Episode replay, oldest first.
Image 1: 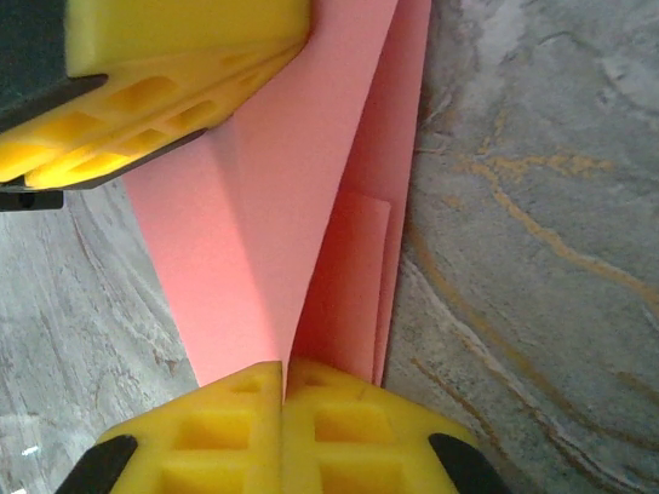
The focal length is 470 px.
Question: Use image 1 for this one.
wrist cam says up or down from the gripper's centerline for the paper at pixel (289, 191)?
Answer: up

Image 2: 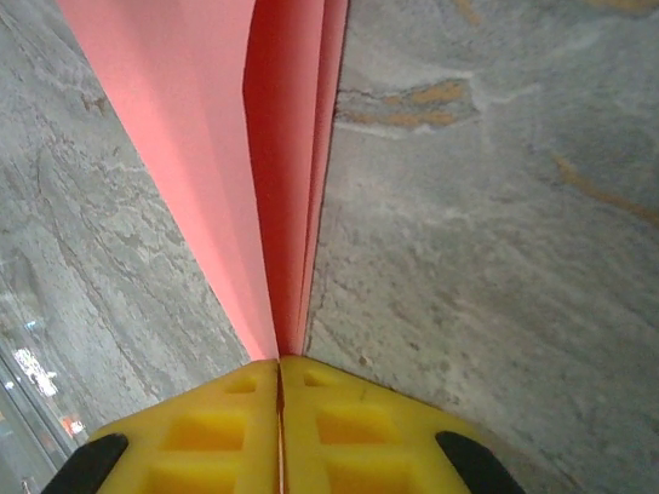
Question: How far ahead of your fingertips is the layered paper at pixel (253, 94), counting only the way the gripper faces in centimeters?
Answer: 1.1

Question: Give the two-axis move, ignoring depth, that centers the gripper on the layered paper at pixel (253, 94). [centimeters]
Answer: left by 0.5 and up by 5.4

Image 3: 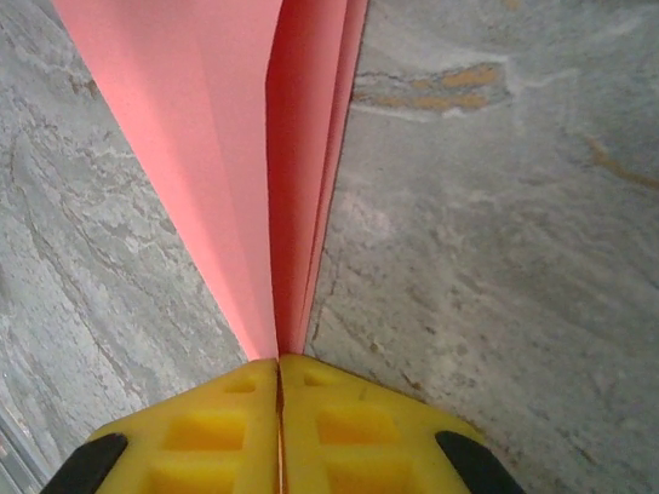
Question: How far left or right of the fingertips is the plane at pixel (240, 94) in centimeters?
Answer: left by 0.8

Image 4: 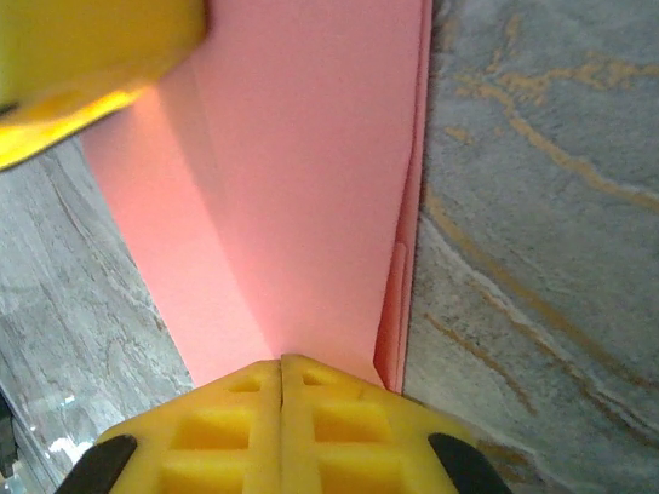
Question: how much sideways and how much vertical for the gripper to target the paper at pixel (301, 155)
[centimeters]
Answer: right by 0.3 and up by 4.5

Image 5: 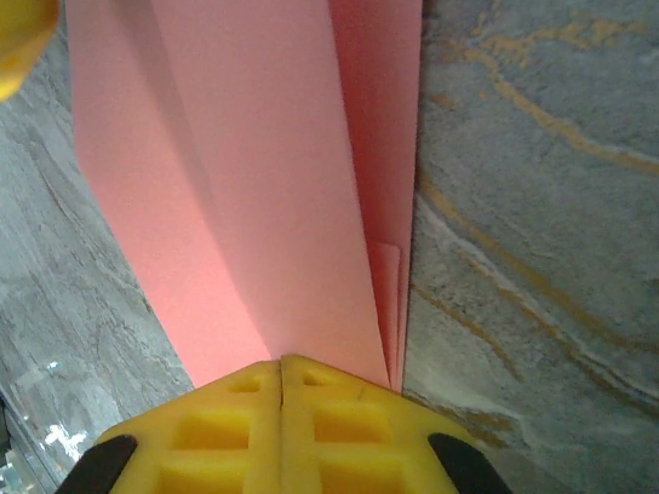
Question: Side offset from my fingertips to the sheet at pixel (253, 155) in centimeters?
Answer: left by 0.5

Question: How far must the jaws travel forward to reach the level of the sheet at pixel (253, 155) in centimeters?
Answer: 0.9

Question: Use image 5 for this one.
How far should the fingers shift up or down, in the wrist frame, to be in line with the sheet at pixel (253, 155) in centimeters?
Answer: up by 4.4

